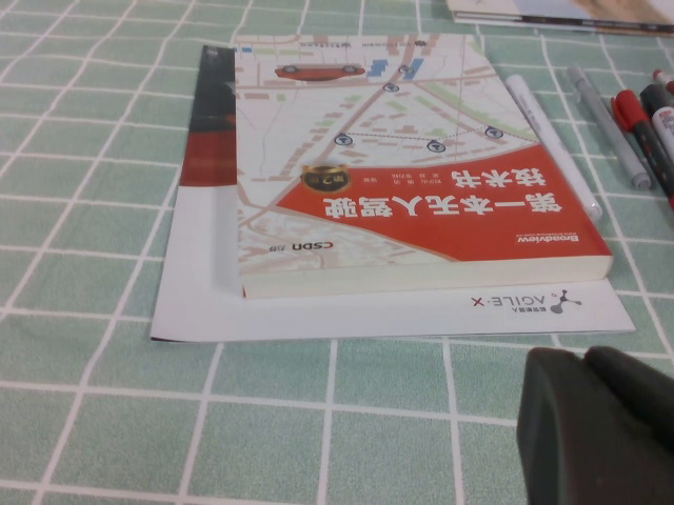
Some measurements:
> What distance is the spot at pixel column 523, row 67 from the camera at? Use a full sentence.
The spot at pixel column 523, row 67 has a depth from the camera of 50.1 cm.
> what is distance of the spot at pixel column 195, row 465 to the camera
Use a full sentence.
The spot at pixel column 195, row 465 appears at a camera distance of 24.7 cm.
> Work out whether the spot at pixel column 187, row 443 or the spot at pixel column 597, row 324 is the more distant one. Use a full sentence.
Of the spot at pixel column 187, row 443 and the spot at pixel column 597, row 324, the one sitting further away is the spot at pixel column 597, row 324.
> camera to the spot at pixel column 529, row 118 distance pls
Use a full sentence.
The depth of the spot at pixel column 529, row 118 is 42.4 cm.
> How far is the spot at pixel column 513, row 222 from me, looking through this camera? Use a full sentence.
The spot at pixel column 513, row 222 sits 33.0 cm from the camera.
